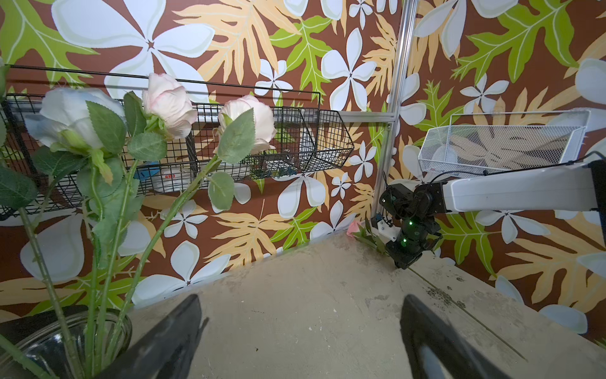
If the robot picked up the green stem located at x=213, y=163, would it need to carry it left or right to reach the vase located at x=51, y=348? Left.
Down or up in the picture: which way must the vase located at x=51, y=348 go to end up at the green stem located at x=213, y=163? Up.
